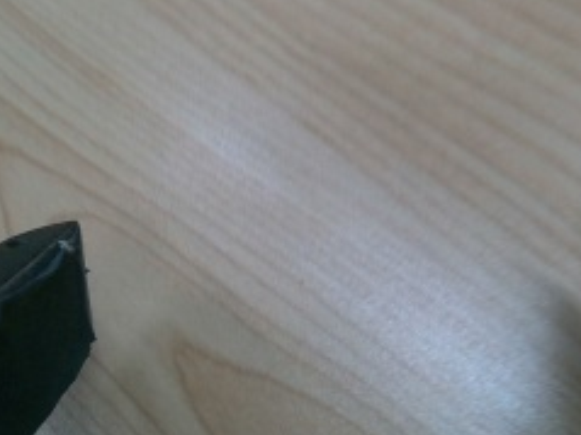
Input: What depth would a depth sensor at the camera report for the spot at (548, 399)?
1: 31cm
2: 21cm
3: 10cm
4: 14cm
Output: 3
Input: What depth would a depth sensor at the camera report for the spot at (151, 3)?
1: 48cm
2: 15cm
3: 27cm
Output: 2
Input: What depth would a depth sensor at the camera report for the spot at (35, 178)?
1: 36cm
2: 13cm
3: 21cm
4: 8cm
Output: 2
